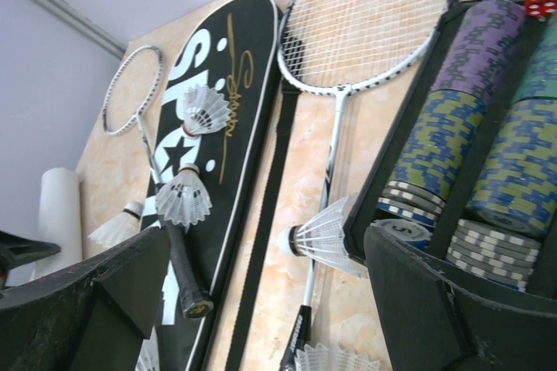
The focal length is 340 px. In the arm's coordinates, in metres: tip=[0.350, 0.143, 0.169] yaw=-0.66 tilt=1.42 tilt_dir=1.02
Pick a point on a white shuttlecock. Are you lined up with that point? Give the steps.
White shuttlecock: pixel (119, 228)
Spot straight below the gripper: (384, 294)
Offset right in the picture: about -0.346 m
Offset up in the picture: about 0.128 m
Picture right, in the arm's axes = (cos(yaw), sin(yaw)) = (cos(-0.66), sin(-0.66)) = (0.790, -0.613)
Picture up, in the arm's axes = (-sin(yaw), cos(yaw)) = (0.613, 0.790)
Move = offset right * picture right + offset up * picture up = -0.346 * (0.790, -0.613) + 0.128 * (0.613, 0.790) = (-0.195, 0.313) m
Target = tip + move = (0.350, 0.143) + (-0.195, 0.313) = (0.155, 0.456) m
Distance to move = sqrt((-0.195)^2 + 0.313^2) = 0.369 m
Lined up (within 0.02 m)? 0.369 >= 0.02, so no
